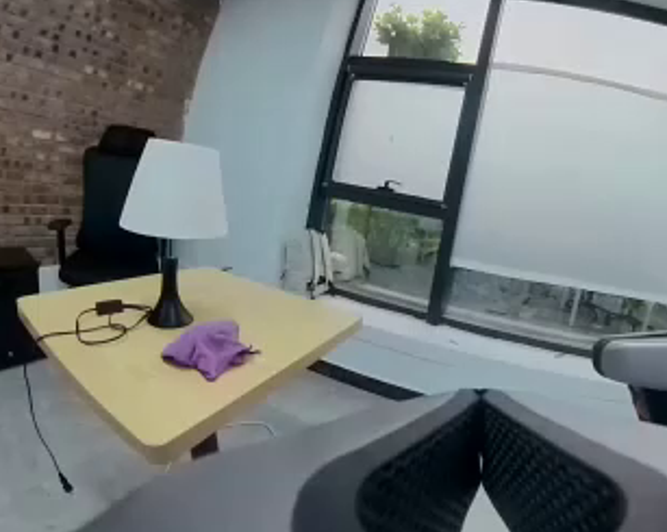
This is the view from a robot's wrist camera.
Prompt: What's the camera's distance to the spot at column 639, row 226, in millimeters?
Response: 1196

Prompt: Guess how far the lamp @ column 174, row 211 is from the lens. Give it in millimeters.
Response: 613

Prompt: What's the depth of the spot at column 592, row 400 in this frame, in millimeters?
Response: 1187

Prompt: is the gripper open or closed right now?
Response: It looks closed, with the two finger tips touching.

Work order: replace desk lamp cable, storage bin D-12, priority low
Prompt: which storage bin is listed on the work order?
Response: Bin D-12.

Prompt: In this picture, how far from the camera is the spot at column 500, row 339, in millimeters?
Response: 1656

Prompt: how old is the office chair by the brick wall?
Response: I can't tell the chair's age from a photo.

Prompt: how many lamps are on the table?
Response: Just one.

